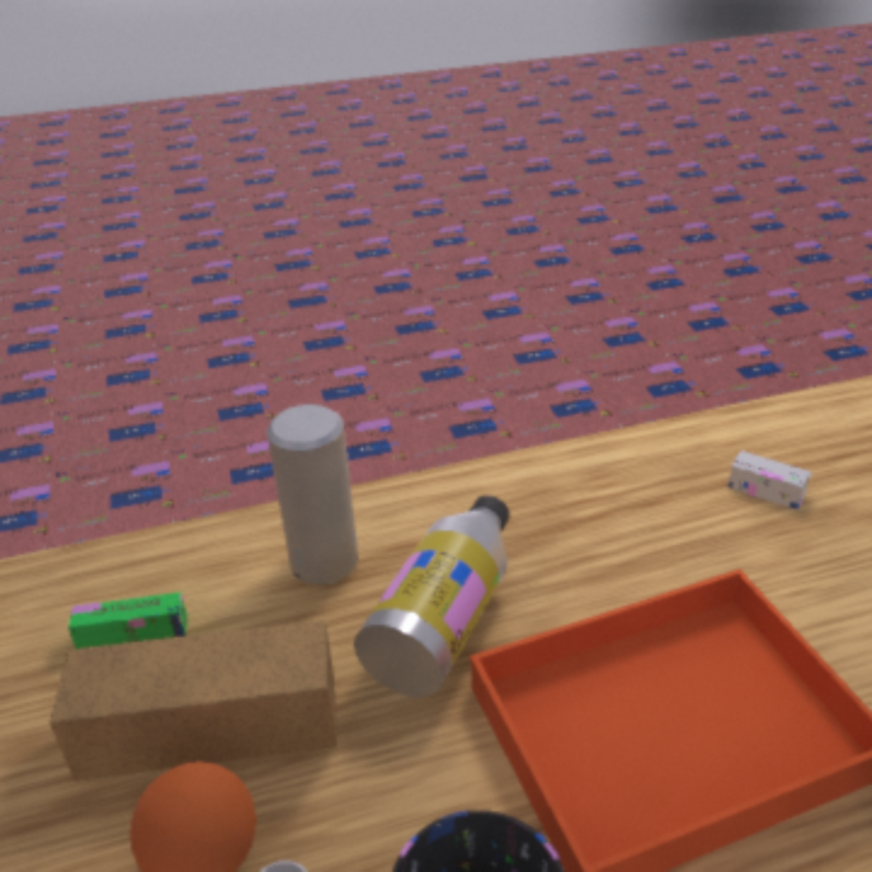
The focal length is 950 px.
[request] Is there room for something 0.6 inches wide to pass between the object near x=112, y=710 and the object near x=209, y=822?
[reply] Yes.
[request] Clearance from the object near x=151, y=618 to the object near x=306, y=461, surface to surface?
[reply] 3.2 inches.
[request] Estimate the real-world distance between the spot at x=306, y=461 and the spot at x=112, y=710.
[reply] 7.7 inches.
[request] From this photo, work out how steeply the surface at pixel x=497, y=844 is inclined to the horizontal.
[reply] 89 deg.
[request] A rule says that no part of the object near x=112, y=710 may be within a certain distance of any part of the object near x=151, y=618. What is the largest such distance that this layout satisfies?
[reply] 2.0 inches.
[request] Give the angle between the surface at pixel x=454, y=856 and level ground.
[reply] 89 deg.
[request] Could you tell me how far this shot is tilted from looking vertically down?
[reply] 54 deg.
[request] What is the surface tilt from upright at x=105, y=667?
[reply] 90 deg.
